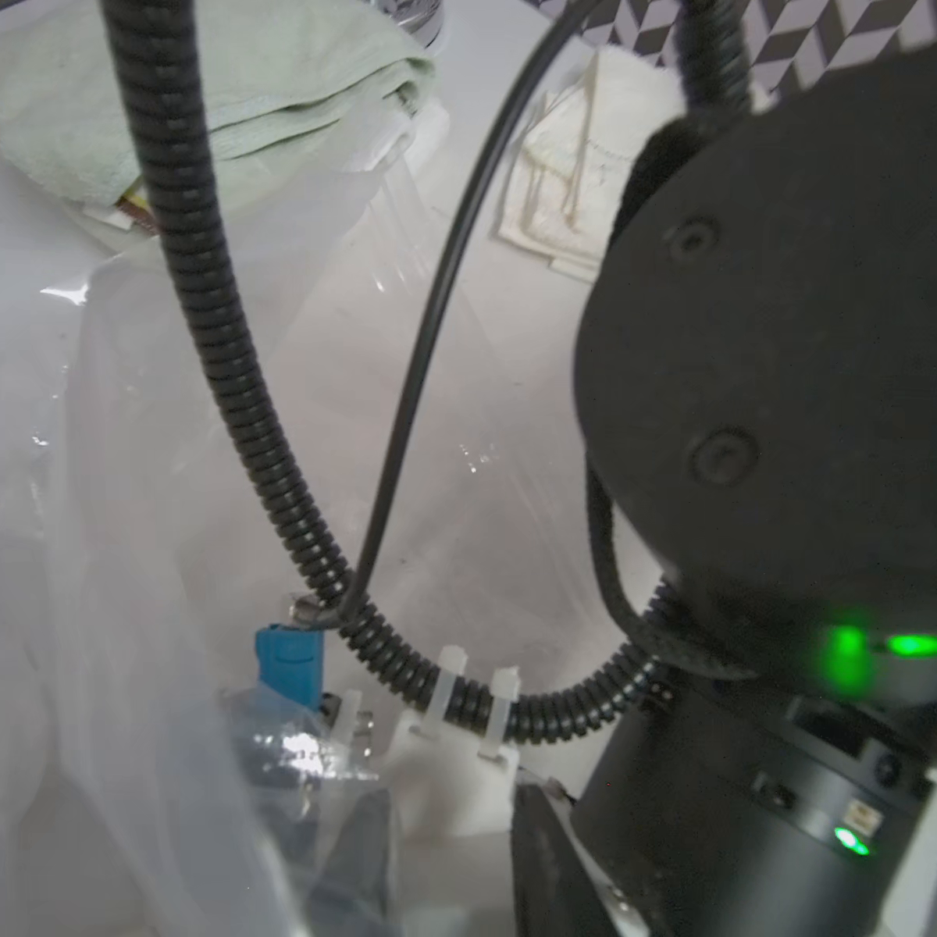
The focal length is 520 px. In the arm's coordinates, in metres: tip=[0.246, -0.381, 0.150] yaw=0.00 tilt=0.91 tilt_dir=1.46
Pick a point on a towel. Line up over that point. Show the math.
Towel: at (294, 60)
Going straight down, the gripper lands at: (358, 760)
Error right in the picture ≈ -0.046 m
Error up in the picture ≈ 0.305 m
Picture right, in the arm's axes = (cos(yaw), sin(yaw)) = (cos(0.00), sin(0.00)) = (1.000, 0.000)
Picture up, in the arm's axes = (-sin(yaw), cos(yaw)) = (0.000, 1.000)
Move = error right × picture right + error up × picture up = -0.046 × (1.000, 0.000) + 0.305 × (0.000, 1.000) = (-0.046, 0.305) m
Goal = tip + move = (0.246, -0.381) + (-0.046, 0.305) = (0.200, -0.076) m
Length of the move = √((-0.046)² + 0.305²) = 0.308 m
Already lined up (within 0.02 m)? 0.308 ≥ 0.02, so no
